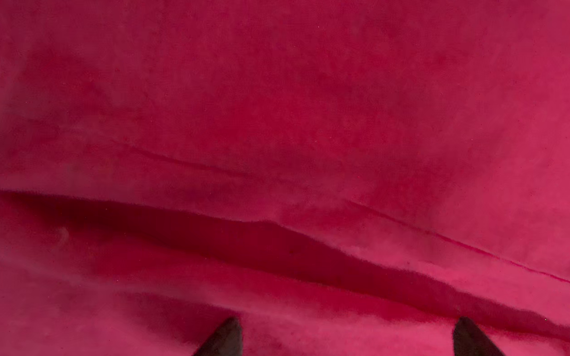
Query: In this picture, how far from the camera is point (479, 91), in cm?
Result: 8.5
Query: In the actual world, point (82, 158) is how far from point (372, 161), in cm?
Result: 7.4
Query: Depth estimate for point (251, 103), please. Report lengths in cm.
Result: 8.4
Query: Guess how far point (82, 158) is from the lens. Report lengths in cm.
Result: 8.0
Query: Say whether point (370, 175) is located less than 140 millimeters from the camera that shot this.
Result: yes
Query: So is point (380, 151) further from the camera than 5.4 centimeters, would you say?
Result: yes
